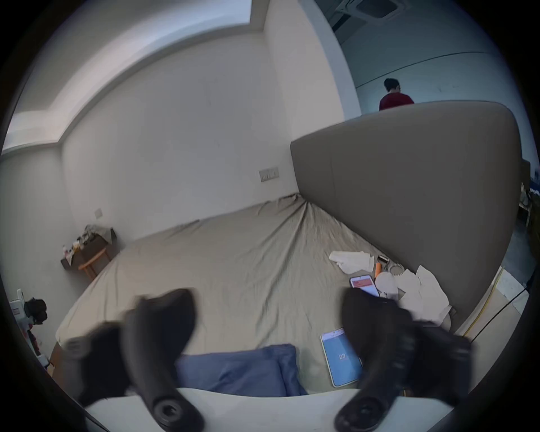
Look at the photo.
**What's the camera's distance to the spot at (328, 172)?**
79.1 cm

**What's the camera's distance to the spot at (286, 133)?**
133.8 cm

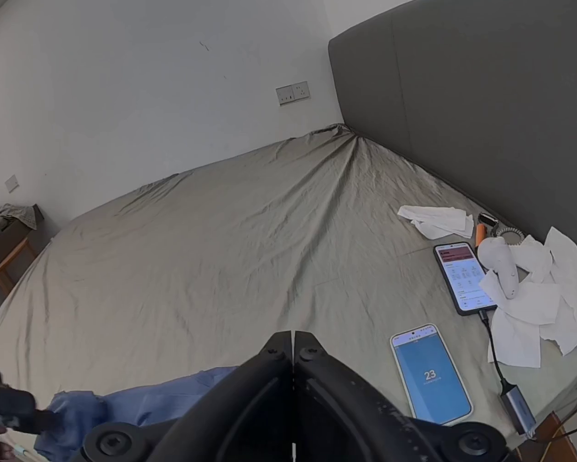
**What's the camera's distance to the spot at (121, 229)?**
98.8 cm

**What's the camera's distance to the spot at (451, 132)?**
51.6 cm

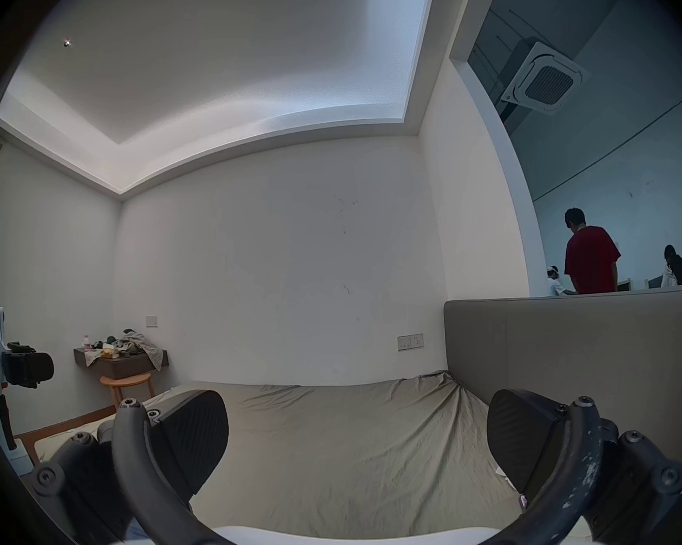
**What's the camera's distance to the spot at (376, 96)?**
160.9 cm

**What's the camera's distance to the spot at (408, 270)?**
150.4 cm

